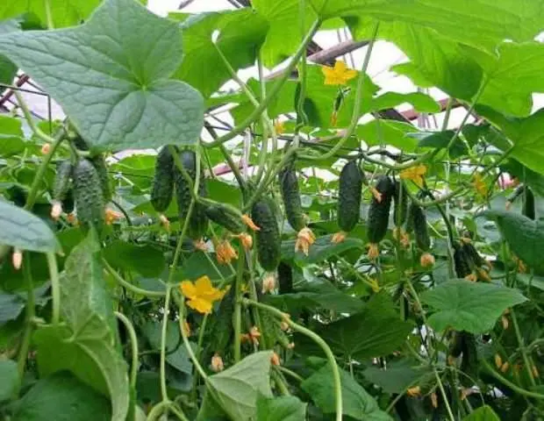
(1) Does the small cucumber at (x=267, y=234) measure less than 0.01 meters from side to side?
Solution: No
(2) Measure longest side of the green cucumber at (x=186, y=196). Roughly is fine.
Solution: I'd put the green cucumber at (x=186, y=196) at 0.1 meters.
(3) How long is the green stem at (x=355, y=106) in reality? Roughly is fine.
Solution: Somewhere around 0.2 meters.
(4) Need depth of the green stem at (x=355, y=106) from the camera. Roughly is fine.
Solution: It's roughly 1.4 meters from the lens.
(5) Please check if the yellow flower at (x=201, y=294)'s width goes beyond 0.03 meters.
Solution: Yes
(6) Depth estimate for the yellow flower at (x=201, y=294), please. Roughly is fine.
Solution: The yellow flower at (x=201, y=294) sits about 1.3 meters away.
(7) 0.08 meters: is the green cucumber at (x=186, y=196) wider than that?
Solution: No
